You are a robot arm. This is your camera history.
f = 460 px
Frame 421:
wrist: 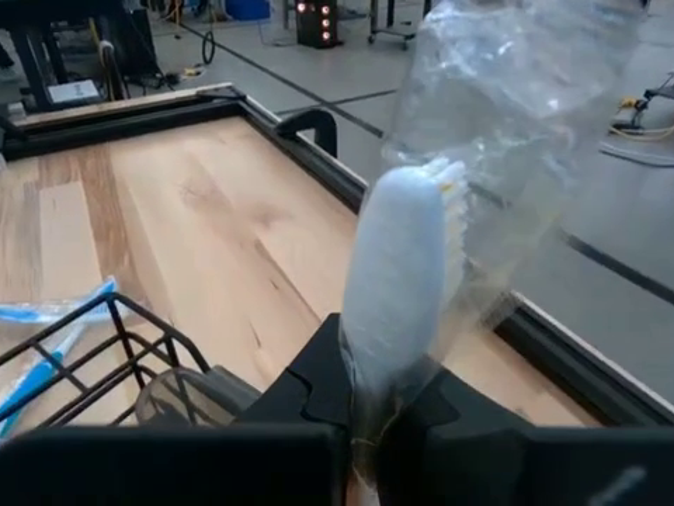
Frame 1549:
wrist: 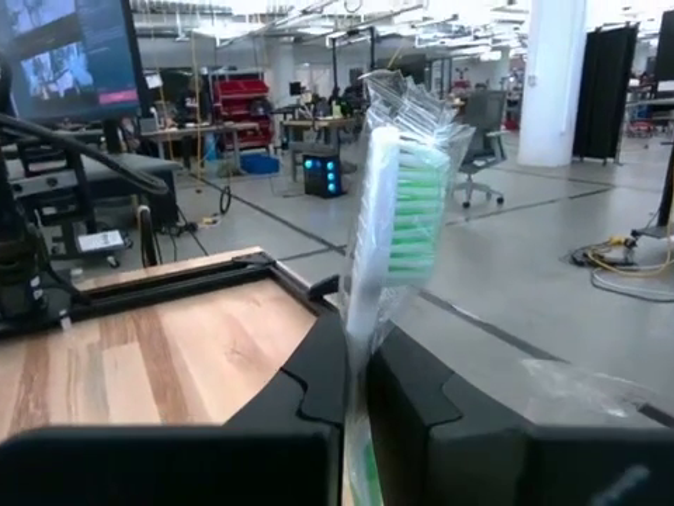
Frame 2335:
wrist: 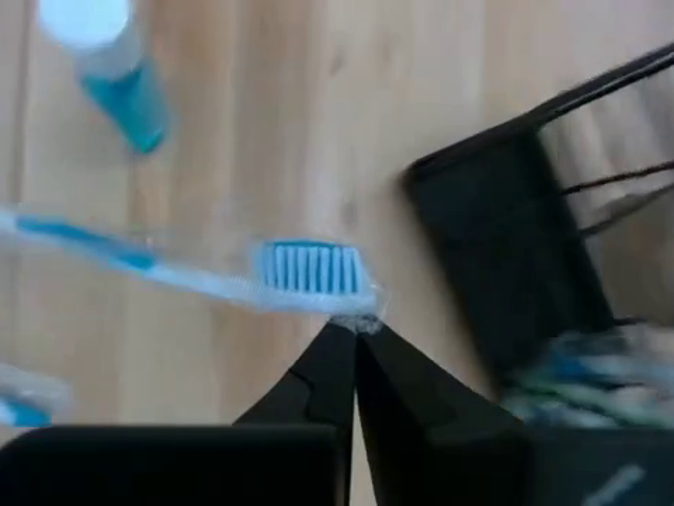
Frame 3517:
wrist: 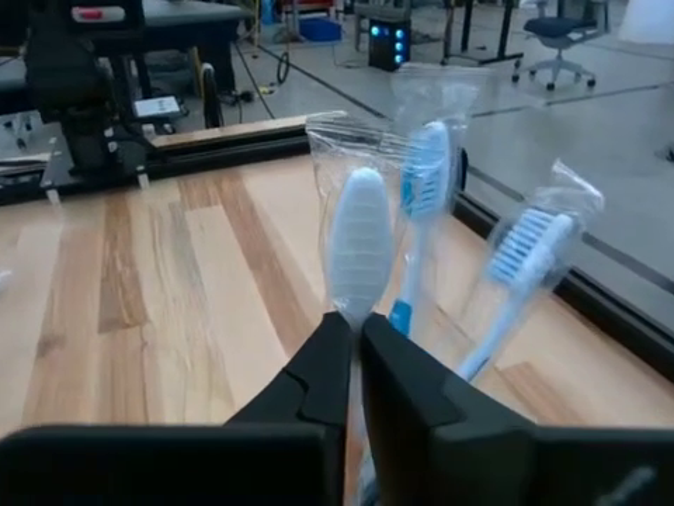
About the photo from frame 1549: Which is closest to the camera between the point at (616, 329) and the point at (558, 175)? The point at (616, 329).
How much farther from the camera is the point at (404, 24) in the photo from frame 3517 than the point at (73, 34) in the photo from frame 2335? 4488 mm.
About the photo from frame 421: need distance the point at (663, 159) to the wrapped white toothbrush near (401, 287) 3110 mm.
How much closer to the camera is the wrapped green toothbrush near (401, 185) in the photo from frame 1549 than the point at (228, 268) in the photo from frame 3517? 335 mm.
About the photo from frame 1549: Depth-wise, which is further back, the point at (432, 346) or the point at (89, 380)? The point at (432, 346).
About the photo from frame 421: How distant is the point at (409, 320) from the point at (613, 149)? 3111 mm.
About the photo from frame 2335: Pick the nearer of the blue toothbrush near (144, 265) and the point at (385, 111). The blue toothbrush near (144, 265).
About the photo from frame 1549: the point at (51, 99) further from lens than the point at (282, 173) No.
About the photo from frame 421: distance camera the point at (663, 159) 2579 mm.
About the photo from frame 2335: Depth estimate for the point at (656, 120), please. 279 mm.
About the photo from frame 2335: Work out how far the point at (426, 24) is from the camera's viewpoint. 240 mm.
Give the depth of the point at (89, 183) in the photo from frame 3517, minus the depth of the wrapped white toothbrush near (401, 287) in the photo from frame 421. 468 mm.
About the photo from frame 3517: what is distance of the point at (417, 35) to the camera 5282 mm.
